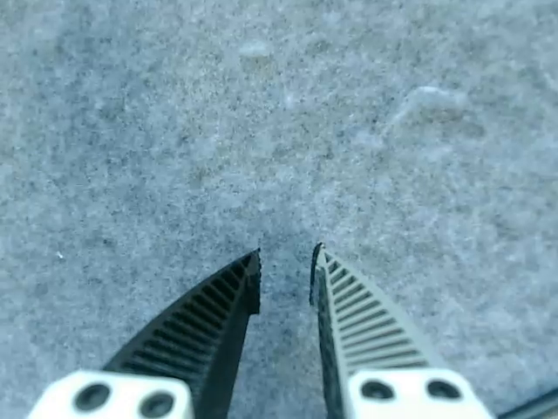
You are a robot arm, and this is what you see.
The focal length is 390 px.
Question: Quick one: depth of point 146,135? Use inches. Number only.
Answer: 6

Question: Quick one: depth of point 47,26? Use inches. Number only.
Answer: 6

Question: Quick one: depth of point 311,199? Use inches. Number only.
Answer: 6

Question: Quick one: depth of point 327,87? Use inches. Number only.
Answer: 6

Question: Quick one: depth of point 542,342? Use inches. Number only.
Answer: 6

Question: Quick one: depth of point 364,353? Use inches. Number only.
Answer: 3

